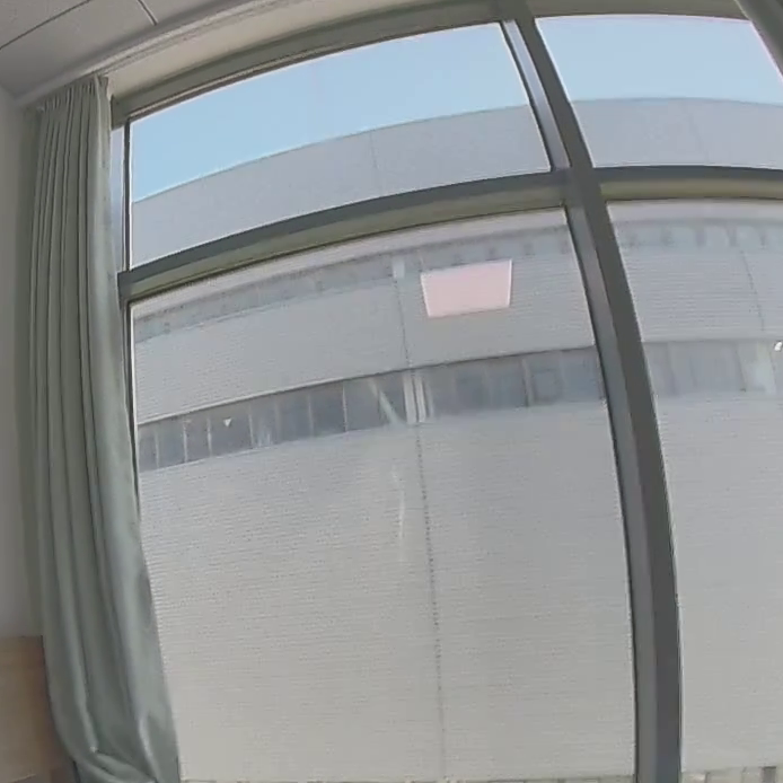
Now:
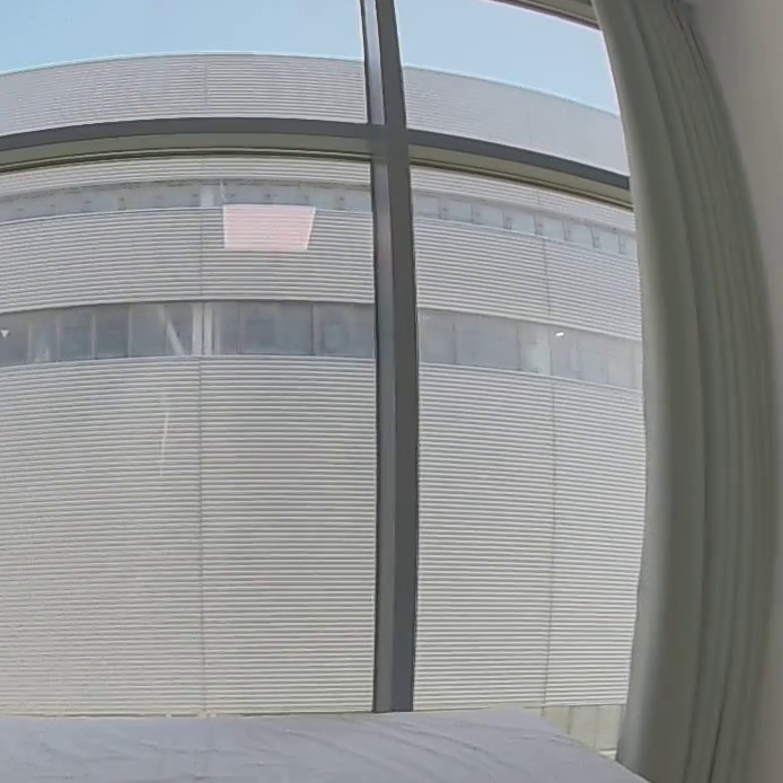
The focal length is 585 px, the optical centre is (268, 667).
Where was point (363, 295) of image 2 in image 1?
[576, 338]
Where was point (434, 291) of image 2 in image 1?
[651, 324]
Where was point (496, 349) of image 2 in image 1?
[717, 373]
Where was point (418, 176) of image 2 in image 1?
[613, 211]
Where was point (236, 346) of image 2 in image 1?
[449, 409]
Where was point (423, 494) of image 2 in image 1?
[675, 544]
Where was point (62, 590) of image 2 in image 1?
[307, 671]
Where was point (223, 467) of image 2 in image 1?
[460, 536]
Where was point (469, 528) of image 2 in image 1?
[729, 576]
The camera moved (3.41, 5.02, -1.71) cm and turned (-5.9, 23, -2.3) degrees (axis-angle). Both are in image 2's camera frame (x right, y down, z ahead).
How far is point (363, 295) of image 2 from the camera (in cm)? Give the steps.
In image 1: (576, 338)
Lens distortion: too large to triangulate
Depth by eye ≈ 147.0 cm
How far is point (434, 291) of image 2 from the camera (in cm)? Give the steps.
In image 1: (651, 324)
Lens distortion: too large to triangulate
Depth by eye ≈ 139.8 cm
